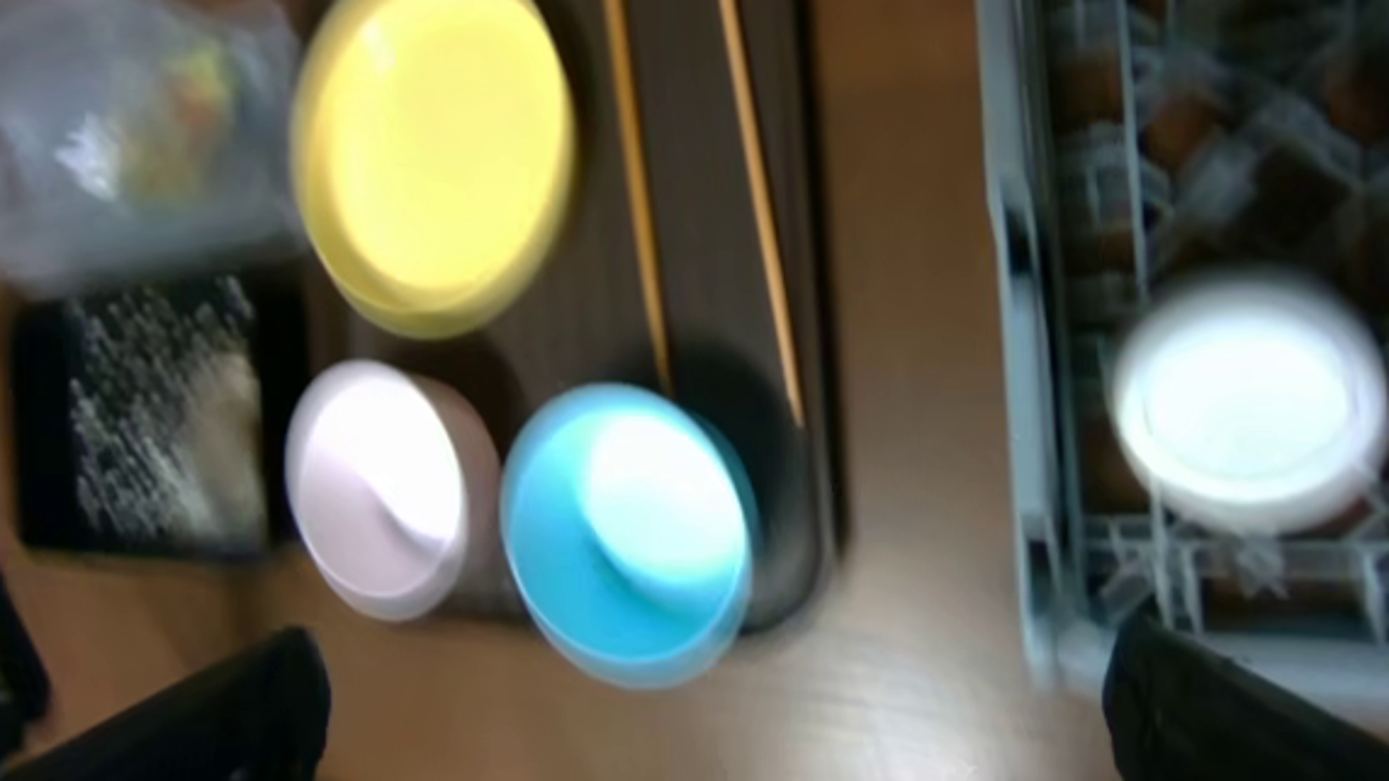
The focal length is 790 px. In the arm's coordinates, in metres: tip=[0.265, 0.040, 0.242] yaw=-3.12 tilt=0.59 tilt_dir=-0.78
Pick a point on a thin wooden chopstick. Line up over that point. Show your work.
Thin wooden chopstick: at (765, 203)
Spot straight below the gripper: (960, 478)
Error right in the image ≈ -0.081 m
Error up in the image ≈ 0.117 m
Image right, in the arm's axes = (cos(yaw), sin(yaw)) = (cos(-3.12), sin(-3.12)) = (-1.000, -0.022)
Image up, in the arm's axes = (-sin(yaw), cos(yaw)) = (0.022, -1.000)
Move = error right × image right + error up × image up = -0.081 × (-1.000, -0.022) + 0.117 × (0.022, -1.000) = (0.084, -0.115) m
Goal = tip + move = (0.265, 0.040) + (0.084, -0.115) = (0.349, -0.075) m
Length of the move = √(0.084² + (-0.115)²) = 0.142 m
Lined up to begin with (within 0.02 m)? 0.142 ≥ 0.02, so no
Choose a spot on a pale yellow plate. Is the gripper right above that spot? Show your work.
Pale yellow plate: at (434, 110)
Spot straight below the gripper: (960, 478)
Error right in the image ≈ -0.270 m
Error up in the image ≈ 0.183 m
Image right, in the arm's axes = (cos(yaw), sin(yaw)) = (cos(-3.12), sin(-3.12)) = (-1.000, -0.022)
Image up, in the arm's axes = (-sin(yaw), cos(yaw)) = (0.022, -1.000)
Move = error right × image right + error up × image up = -0.270 × (-1.000, -0.022) + 0.183 × (0.022, -1.000) = (0.274, -0.177) m
Goal = tip + move = (0.265, 0.040) + (0.274, -0.177) = (0.539, -0.137) m
Length of the move = √(0.274² + (-0.177)²) = 0.326 m
Lined up (within 0.02 m)? 0.326 ≥ 0.02, so no
